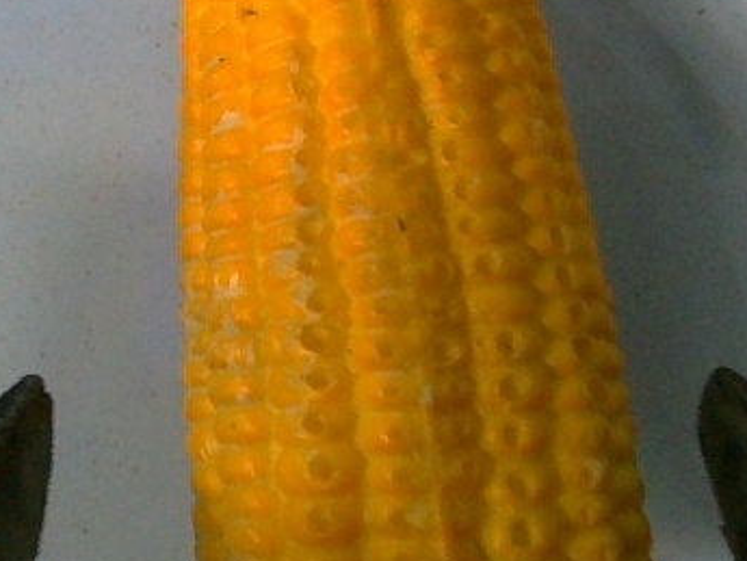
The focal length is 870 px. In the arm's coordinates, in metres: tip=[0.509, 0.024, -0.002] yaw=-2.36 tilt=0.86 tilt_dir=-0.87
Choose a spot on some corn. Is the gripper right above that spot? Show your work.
Corn: pixel (421, 523)
Where the gripper would land: (371, 396)
Error right in the picture: about 0.001 m
Error up in the picture: about -0.013 m
Picture right, in the arm's axes = (cos(yaw), sin(yaw)) = (cos(-2.36), sin(-2.36)) = (-0.710, -0.704)
Picture up, in the arm's axes = (-sin(yaw), cos(yaw)) = (0.704, -0.710)
Move = error right * picture right + error up * picture up = 0.001 * (-0.710, -0.704) + (-0.013) * (0.704, -0.710) = (-0.010, 0.009) m
Target = tip + move = (0.509, 0.024) + (-0.010, 0.009) = (0.499, 0.033) m
Length of the move = sqrt((-0.010)^2 + 0.009^2) = 0.013 m
Lined up (within 0.02 m)? 0.013 < 0.02, so yes
